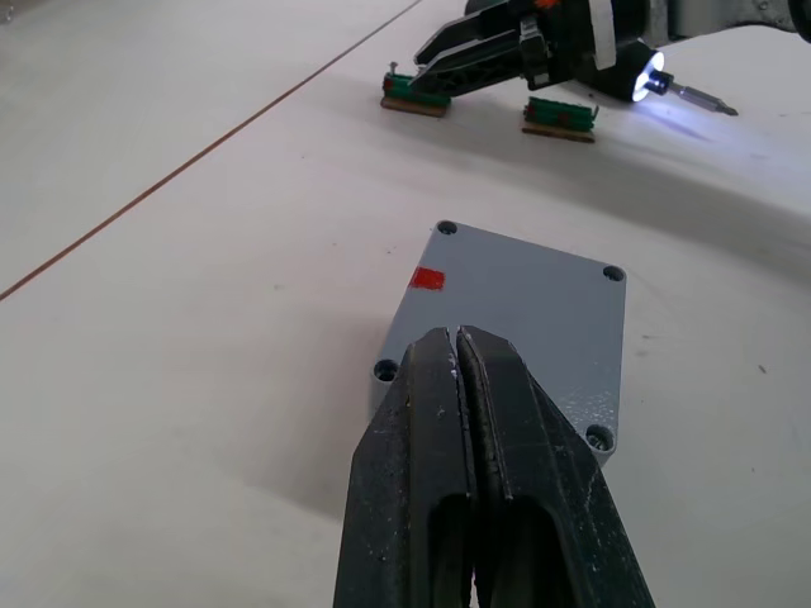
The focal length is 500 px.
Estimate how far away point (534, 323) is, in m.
0.161
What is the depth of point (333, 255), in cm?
24.6
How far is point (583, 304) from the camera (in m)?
0.167
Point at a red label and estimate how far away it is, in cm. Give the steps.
Location: (426, 279)
Opposite edges: (413, 277), (444, 280)
Size in the image = √((444 - 413)² + (280 - 277)²) = 31 px
Actual size ≈ 1.1 cm
Distance = focal length · actual size / size in the image = 500 · 1.1 / 31 = 17.7 cm
